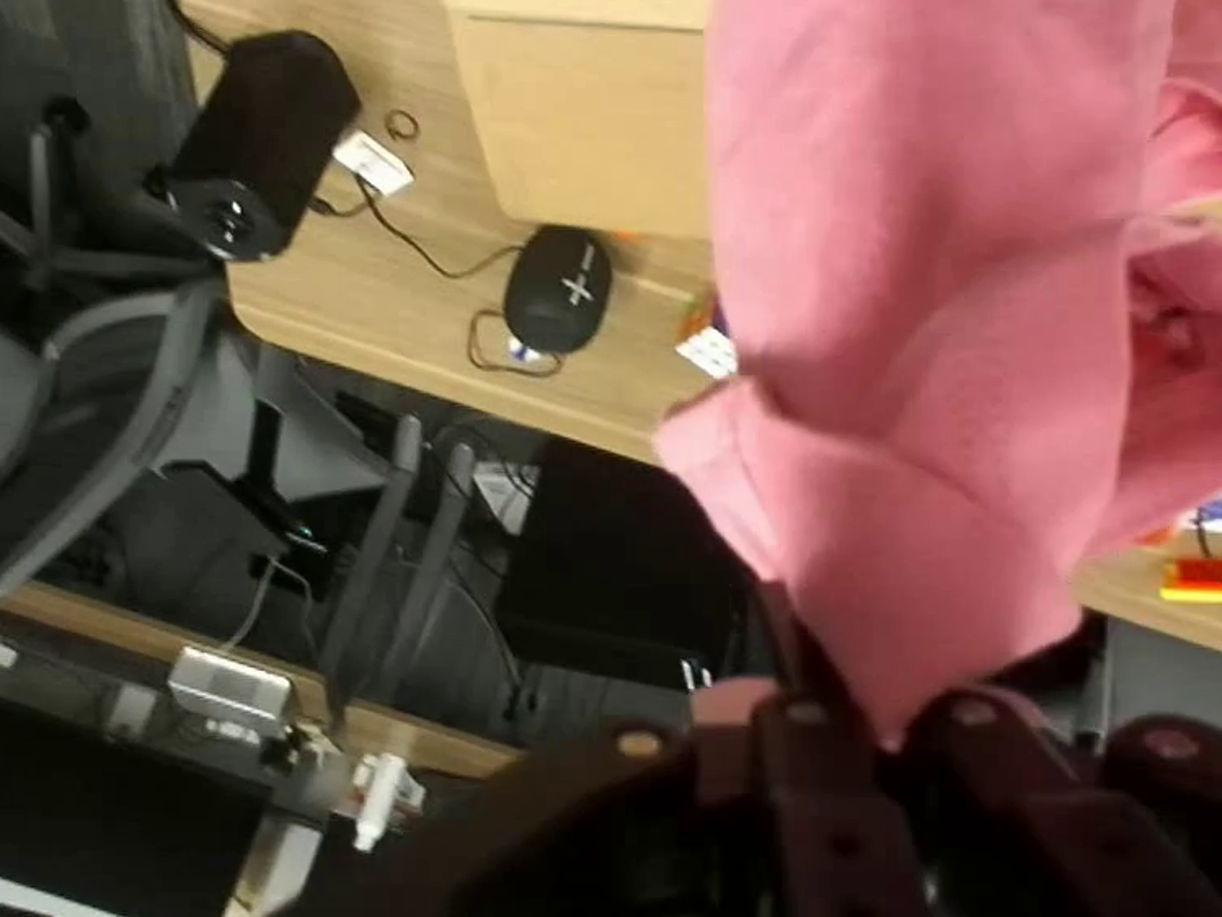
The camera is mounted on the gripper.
Tell me how long the black speaker at (283, 103) is, end to end. In cm, please. No need to be exact. Number only.
20
I need to know which of the black speaker at (283, 103) and the pink cloth is farther from the camera.
black speaker
